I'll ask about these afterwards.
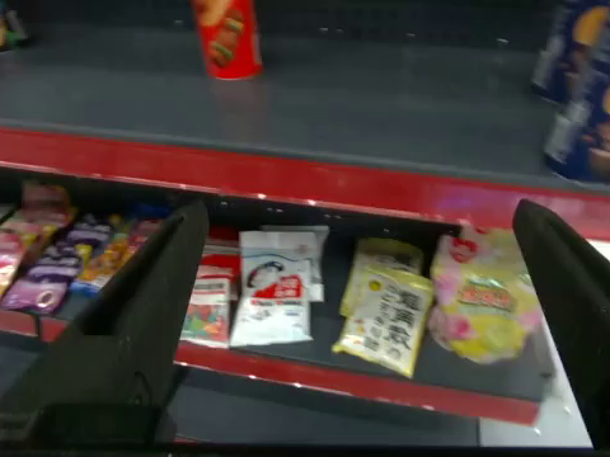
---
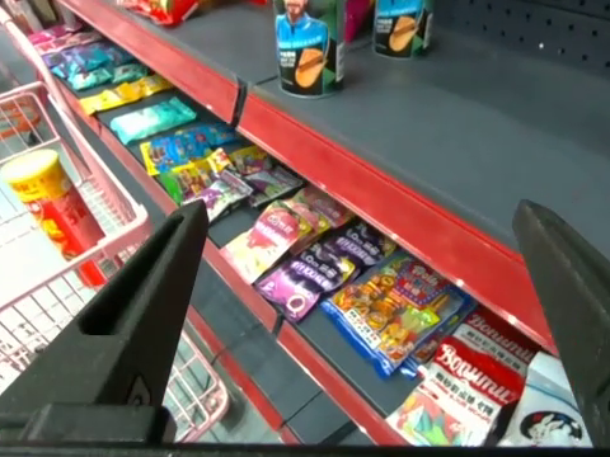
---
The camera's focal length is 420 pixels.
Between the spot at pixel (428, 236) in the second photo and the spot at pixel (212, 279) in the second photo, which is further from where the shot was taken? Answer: Probably the spot at pixel (212, 279) in the second photo.
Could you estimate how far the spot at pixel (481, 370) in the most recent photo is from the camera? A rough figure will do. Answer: Looks like 574 millimeters.
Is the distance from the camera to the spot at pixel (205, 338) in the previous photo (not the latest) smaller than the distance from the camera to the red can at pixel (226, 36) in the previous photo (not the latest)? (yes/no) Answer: No.
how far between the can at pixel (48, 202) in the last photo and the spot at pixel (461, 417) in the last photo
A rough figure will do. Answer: My estimate is 618 millimeters.
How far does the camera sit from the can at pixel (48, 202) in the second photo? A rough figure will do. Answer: Roughly 567 millimeters.
